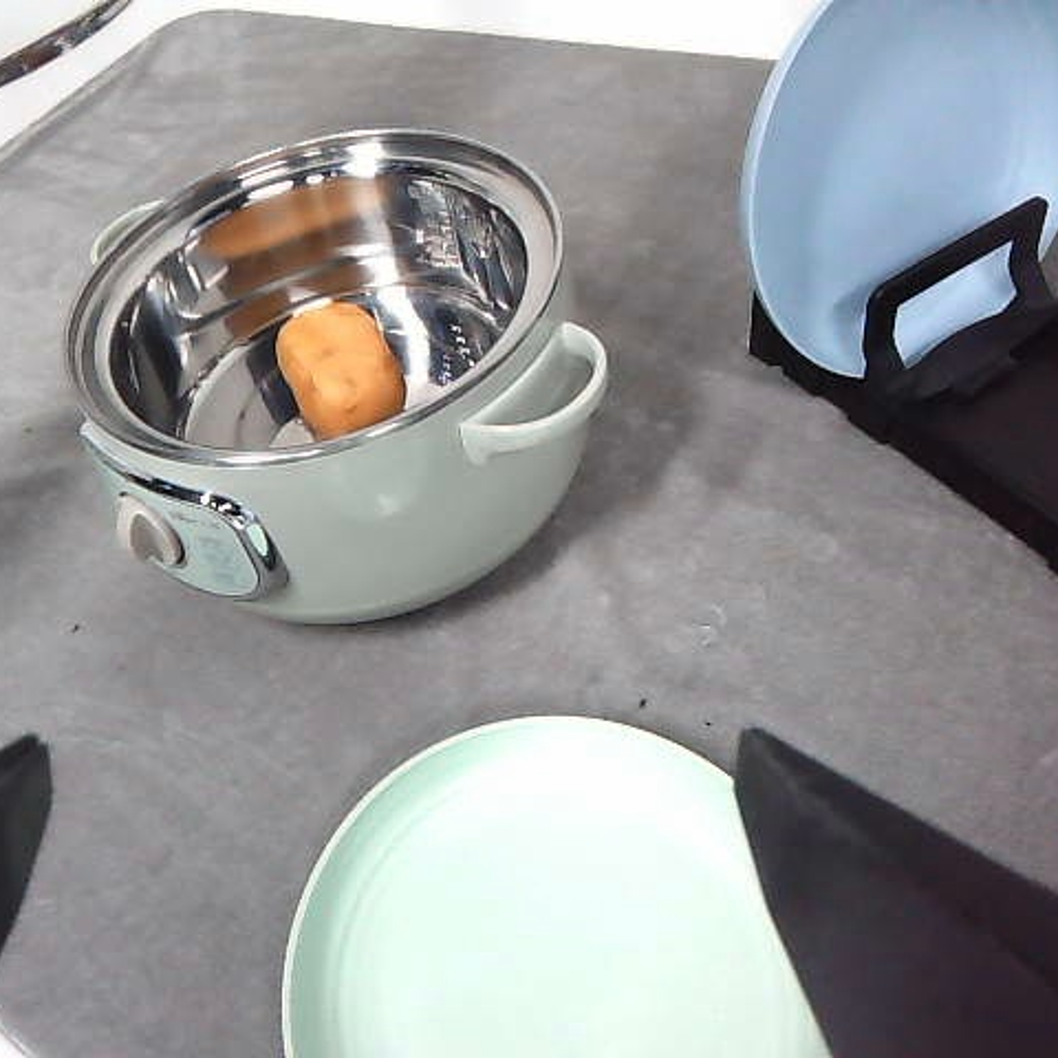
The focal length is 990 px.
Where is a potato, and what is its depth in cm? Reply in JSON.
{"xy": [342, 366], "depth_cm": 47.9}
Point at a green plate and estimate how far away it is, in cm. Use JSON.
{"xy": [552, 904], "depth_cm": 38.6}
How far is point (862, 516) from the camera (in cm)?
47.7
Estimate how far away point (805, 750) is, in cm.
41.2
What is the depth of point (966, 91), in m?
0.481
